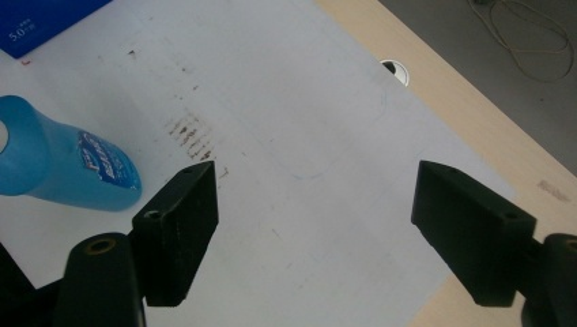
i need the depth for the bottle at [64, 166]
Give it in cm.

Somewhere near 22.8 centimeters.

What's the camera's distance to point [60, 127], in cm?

Somewhere near 23.9 centimeters.

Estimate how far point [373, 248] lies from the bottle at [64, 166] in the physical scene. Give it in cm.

About 32.3 centimeters.

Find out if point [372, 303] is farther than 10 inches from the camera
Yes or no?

Yes

